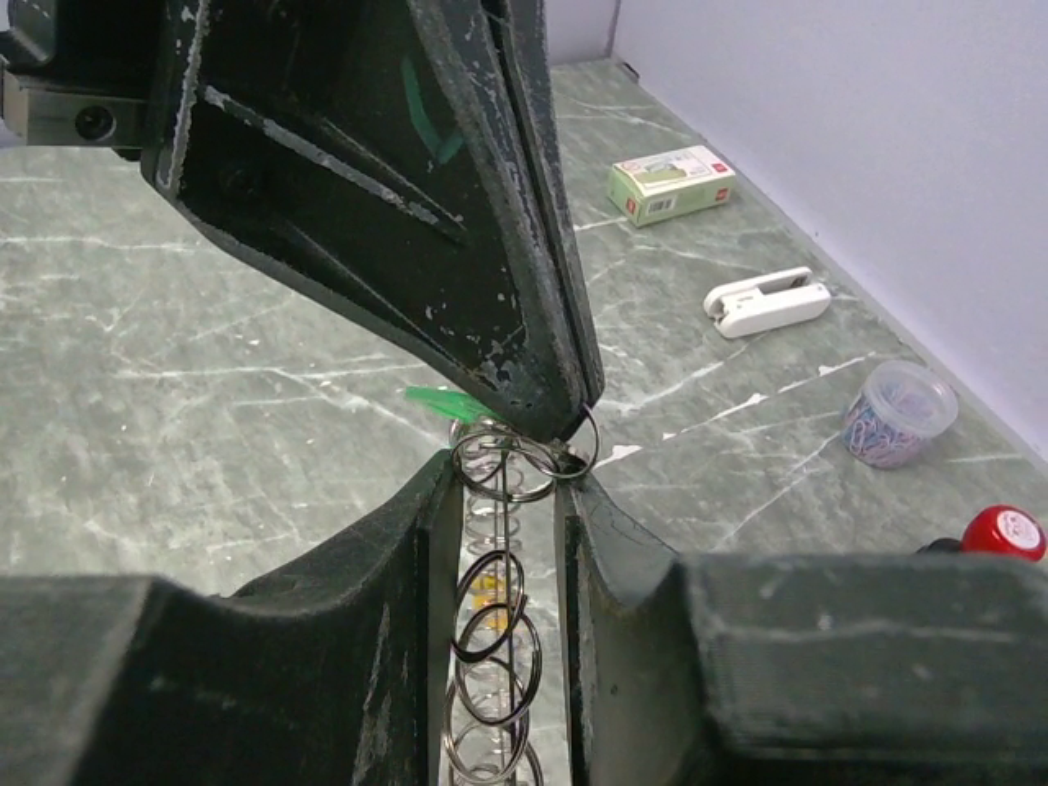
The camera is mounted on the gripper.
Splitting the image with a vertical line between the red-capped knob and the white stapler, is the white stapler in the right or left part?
Left.
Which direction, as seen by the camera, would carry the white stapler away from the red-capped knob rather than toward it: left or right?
Left.
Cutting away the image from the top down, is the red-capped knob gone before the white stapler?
No.
